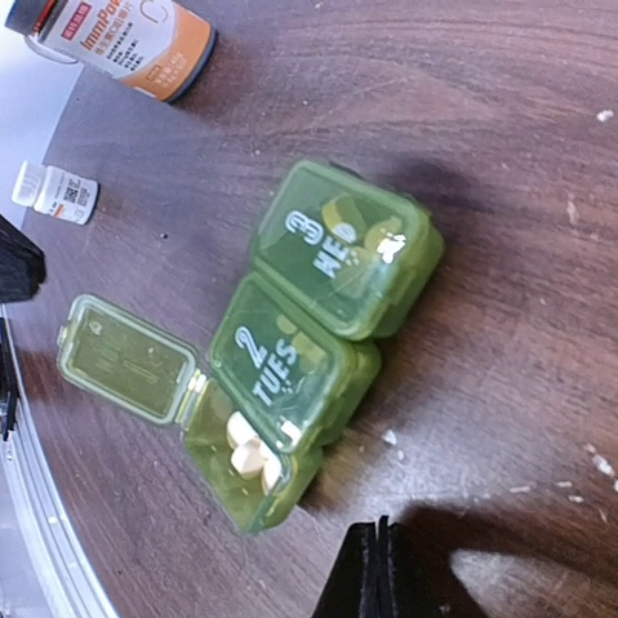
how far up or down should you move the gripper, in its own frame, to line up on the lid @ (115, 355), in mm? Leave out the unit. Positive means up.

31

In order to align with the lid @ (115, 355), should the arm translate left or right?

left

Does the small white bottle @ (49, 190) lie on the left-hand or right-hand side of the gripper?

left

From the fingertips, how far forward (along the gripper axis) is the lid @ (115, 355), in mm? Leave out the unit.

31

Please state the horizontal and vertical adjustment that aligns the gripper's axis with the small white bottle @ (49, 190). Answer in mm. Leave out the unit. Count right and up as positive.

[-213, 66]

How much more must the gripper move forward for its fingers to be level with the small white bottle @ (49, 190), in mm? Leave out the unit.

176

